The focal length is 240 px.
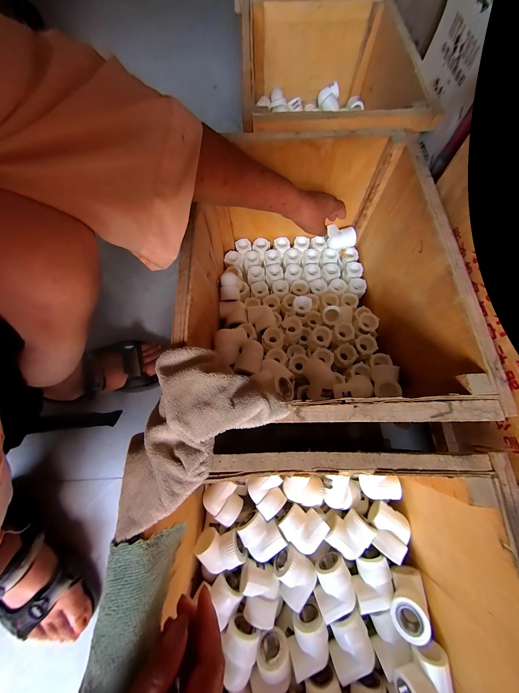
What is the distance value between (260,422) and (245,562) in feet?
0.817

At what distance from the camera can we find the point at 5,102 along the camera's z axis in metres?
0.113

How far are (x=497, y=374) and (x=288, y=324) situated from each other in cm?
28.0

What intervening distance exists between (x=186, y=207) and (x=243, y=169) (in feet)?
0.353

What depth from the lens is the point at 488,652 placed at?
0.221 meters

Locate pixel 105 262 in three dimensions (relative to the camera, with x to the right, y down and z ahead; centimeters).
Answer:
(-32.2, -17.8, 50.3)

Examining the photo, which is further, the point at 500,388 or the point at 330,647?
the point at 330,647

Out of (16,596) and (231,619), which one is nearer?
(231,619)

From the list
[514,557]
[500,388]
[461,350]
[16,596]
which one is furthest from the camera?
[16,596]

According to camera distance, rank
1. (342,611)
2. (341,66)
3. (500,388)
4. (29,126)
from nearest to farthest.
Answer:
1. (29,126)
2. (500,388)
3. (342,611)
4. (341,66)

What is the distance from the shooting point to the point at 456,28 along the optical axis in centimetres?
33.1

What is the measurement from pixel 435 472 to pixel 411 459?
0.073 ft

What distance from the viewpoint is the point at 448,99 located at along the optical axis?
1.158 ft

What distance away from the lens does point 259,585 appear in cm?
31.0

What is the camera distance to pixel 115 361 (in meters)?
0.452

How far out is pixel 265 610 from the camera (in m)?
0.301

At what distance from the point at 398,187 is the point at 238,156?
276mm

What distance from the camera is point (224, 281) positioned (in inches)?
17.77

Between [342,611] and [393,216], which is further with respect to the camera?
[393,216]

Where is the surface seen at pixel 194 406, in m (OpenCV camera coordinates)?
(-0.060, 0.055, 0.220)

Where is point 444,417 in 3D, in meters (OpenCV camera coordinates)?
(0.177, 0.067, 0.223)

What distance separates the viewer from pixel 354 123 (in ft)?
1.205

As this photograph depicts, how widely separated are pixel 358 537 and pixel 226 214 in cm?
58.4
